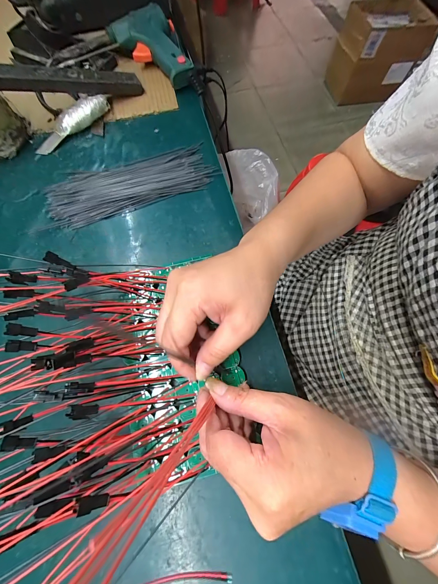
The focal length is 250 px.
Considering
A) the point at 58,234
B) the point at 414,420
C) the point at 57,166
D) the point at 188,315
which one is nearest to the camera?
the point at 188,315

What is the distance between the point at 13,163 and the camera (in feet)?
1.122

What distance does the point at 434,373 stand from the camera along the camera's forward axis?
0.202m

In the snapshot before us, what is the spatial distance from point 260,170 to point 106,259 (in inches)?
20.61

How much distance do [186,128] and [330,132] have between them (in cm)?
135.5

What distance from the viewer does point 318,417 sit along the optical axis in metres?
0.164

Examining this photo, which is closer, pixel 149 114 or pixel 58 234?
pixel 58 234

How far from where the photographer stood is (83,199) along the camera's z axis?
31.2 centimetres

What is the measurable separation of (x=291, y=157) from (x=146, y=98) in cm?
113.5

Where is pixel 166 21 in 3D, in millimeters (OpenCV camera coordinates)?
(-83, -430, 391)

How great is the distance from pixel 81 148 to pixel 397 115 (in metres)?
0.385

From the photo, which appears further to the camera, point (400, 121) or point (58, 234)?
point (58, 234)

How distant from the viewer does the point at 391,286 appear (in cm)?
26.9

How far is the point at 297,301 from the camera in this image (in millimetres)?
355

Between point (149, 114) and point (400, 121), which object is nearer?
point (400, 121)

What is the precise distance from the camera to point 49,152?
34.7 cm

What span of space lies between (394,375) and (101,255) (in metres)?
0.351

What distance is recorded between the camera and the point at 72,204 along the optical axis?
0.310 metres

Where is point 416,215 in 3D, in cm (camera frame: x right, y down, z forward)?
(17.0, -6.6, 21.1)

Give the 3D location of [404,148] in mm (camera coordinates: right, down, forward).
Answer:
(170, -131, 225)

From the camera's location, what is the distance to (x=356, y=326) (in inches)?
11.71

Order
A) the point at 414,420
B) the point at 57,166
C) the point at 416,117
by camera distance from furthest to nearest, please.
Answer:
1. the point at 57,166
2. the point at 414,420
3. the point at 416,117

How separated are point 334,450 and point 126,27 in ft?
1.980
